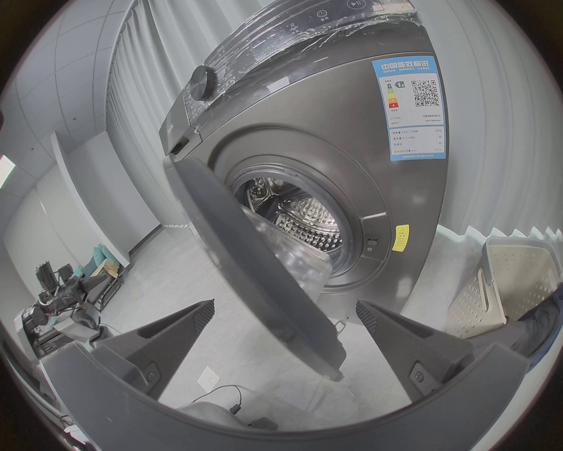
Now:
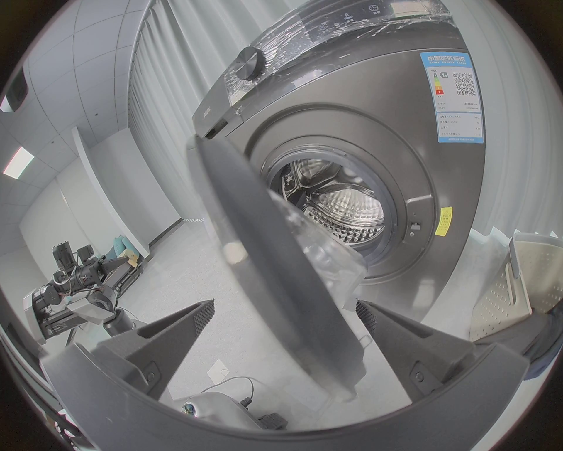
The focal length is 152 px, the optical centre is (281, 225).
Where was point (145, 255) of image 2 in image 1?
[125, 265]
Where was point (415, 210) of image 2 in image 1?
[370, 227]
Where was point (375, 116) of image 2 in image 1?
[322, 136]
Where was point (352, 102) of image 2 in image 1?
[299, 122]
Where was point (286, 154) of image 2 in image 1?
[243, 172]
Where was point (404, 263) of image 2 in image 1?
[366, 274]
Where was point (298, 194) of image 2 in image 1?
[270, 202]
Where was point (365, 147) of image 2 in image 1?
[315, 167]
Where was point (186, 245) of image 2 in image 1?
[165, 252]
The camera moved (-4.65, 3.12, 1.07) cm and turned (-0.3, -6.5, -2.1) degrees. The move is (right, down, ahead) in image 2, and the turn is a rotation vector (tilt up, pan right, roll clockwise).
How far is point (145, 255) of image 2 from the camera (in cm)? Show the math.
In image 1: (125, 265)
Lens distortion: too large to triangulate
Depth by eye ≈ 207.9 cm
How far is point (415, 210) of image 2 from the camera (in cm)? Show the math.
In image 1: (370, 227)
Lens distortion: too large to triangulate
Depth by eye ≈ 19.7 cm
